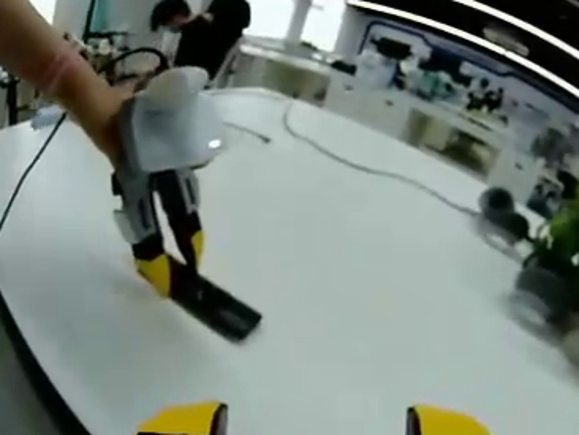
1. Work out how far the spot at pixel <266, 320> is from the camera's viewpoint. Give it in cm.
~31.7 cm
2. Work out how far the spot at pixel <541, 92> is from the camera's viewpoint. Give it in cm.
~340.9 cm
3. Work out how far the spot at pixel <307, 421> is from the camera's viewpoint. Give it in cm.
~23.0 cm
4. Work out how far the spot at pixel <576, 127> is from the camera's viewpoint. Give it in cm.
~303.7 cm
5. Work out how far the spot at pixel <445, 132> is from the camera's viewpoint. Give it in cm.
~327.2 cm
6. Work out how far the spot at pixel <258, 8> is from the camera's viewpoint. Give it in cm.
~405.9 cm
